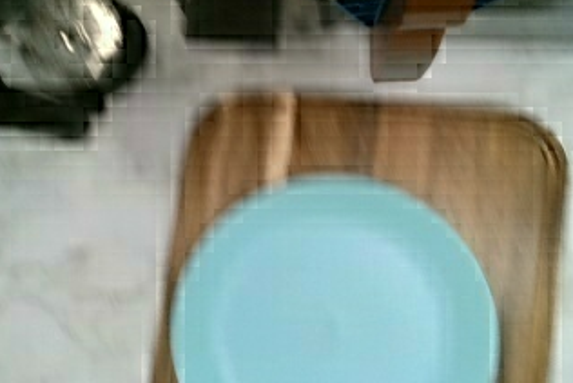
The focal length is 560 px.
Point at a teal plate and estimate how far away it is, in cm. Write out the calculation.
Location: (334, 291)
Opposite edges: (182, 278), (485, 278)
Size in the image = 485 − 182 = 303 px
True size ≈ 23.7 cm
Depth = focal length × true size / size in the image = 560 × 23.7 / 303 = 43.8 cm
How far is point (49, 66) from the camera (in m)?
0.442
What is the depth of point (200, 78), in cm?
50.3
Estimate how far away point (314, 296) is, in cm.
45.6
